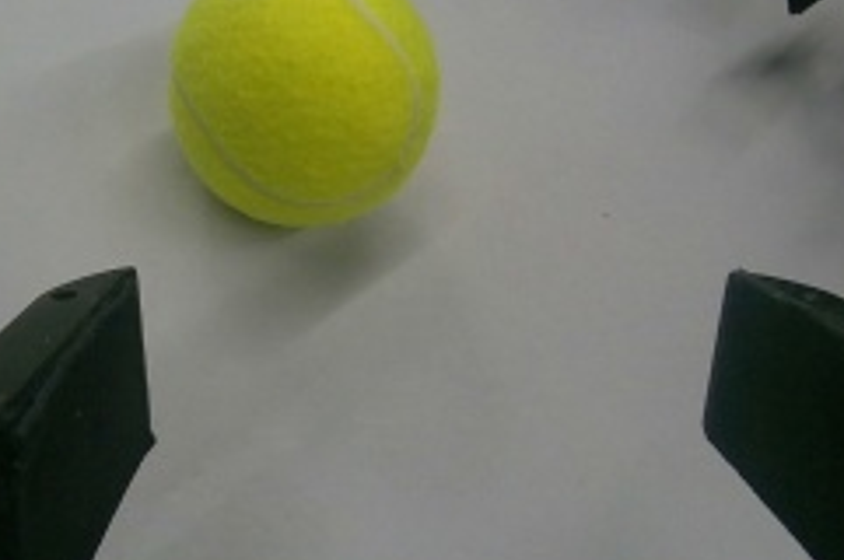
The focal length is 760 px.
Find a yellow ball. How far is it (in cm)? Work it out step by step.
Position in the image: (306, 64)
Opposite edges: (173, 87), (436, 87)
Apparent size = 436 - 173 = 263 px
Actual size ≈ 6.0 cm
Depth = focal length · actual size / apparent size = 760 · 6.0 / 263 = 17.3 cm
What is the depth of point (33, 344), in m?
0.08
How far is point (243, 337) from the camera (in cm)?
19.0
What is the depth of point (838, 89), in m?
0.35
